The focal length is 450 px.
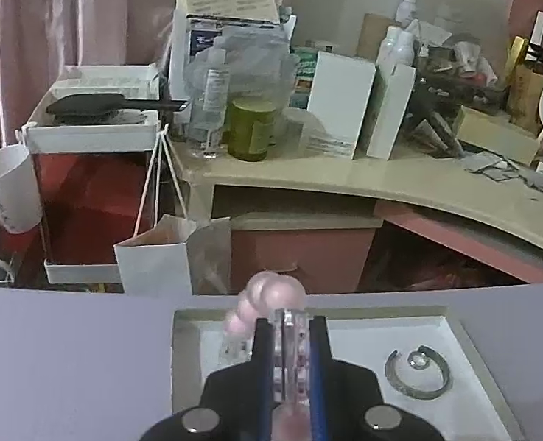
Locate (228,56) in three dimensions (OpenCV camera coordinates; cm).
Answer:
(-7.3, -27.4, 72.1)

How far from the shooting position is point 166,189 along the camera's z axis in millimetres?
712

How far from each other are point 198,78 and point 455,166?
585 millimetres

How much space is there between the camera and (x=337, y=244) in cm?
88.0

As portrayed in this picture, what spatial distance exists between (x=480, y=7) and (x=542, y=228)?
2.177ft

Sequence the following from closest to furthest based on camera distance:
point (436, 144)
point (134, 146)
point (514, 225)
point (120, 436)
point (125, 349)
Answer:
1. point (120, 436)
2. point (125, 349)
3. point (134, 146)
4. point (514, 225)
5. point (436, 144)

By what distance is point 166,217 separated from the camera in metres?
0.730

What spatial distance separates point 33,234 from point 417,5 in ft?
3.274

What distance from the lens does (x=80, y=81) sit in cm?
79.0

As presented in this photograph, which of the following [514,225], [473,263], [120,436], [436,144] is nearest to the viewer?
[120,436]

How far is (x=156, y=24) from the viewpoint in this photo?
2.995 ft

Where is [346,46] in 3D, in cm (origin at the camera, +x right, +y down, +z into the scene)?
(18.8, -44.5, 108.3)

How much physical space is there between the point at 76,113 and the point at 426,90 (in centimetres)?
78.5

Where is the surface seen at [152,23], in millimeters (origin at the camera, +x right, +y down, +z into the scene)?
(-264, -432, 908)

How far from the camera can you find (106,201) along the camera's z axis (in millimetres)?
711

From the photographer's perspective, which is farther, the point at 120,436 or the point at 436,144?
the point at 436,144

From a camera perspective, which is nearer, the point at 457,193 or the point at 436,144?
the point at 457,193

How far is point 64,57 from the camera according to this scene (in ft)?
2.884

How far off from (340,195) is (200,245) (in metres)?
0.312

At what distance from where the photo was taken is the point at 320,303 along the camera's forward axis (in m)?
0.484

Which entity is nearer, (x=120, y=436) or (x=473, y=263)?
(x=120, y=436)

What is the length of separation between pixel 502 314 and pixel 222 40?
1.994 ft

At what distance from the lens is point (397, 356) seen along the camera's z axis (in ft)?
1.414
